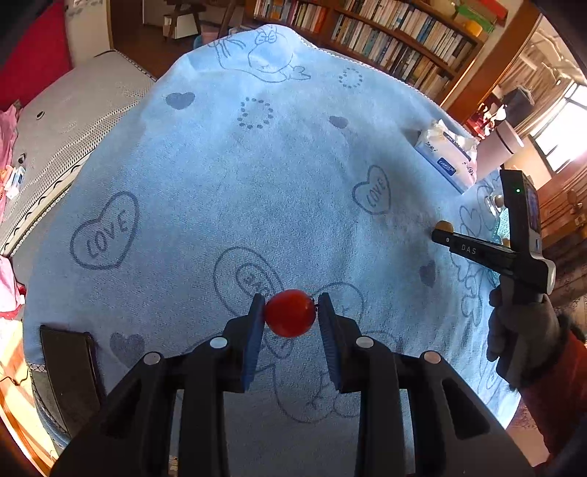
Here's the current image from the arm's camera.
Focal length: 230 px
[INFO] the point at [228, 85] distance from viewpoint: 23.9 cm
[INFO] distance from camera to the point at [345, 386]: 6.4 cm
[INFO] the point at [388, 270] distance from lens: 23.4 cm
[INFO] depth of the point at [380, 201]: 26.5 cm
